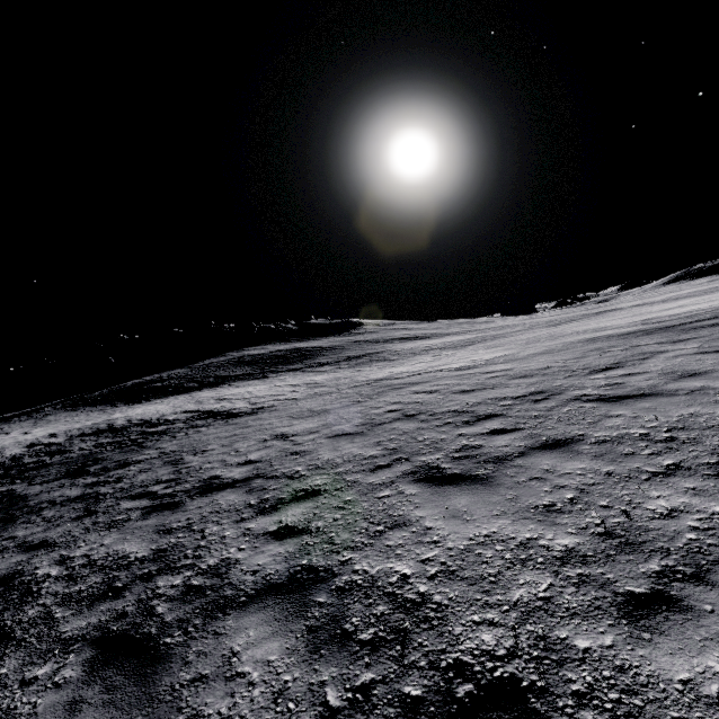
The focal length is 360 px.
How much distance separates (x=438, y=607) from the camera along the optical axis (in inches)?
120

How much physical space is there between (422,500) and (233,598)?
2.48m

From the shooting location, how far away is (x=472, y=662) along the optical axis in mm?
2509

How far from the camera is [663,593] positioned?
8.59ft

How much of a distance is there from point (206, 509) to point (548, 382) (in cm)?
846

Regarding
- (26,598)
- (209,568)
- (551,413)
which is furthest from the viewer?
(551,413)

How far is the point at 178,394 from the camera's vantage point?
111 ft

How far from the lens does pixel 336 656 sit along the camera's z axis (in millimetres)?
2866

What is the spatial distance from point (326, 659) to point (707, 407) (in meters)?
6.41

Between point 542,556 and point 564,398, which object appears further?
point 564,398

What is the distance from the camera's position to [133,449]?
576 inches

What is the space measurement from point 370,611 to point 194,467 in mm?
7922

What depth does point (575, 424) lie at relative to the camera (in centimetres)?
611

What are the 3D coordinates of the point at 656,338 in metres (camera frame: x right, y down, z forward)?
(10.18, -0.69, 12.36)

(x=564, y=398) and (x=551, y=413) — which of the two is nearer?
(x=551, y=413)

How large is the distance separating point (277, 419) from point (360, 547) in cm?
989

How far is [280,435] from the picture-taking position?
1074 cm

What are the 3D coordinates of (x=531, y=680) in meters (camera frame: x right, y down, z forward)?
(1.09, 2.04, 2.29)

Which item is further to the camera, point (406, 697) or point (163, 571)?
point (163, 571)

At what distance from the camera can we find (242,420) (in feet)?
50.5

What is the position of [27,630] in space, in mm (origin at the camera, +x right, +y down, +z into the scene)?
(-4043, 3312, 4389)

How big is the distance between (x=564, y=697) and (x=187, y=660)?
10.0 ft

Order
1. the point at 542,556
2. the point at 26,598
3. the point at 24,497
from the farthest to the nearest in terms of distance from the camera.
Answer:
1. the point at 24,497
2. the point at 26,598
3. the point at 542,556
